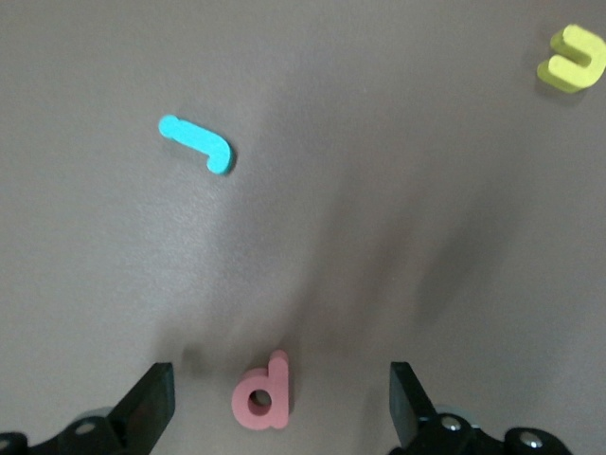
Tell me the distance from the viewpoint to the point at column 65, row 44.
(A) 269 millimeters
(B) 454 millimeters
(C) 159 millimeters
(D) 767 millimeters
C
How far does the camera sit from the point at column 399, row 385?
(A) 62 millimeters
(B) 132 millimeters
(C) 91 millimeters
B
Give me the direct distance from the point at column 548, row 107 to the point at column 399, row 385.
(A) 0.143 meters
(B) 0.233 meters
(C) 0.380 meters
A
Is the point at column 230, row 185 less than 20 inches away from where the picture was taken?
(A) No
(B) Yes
B
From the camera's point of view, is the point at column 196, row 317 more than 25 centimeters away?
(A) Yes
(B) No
B
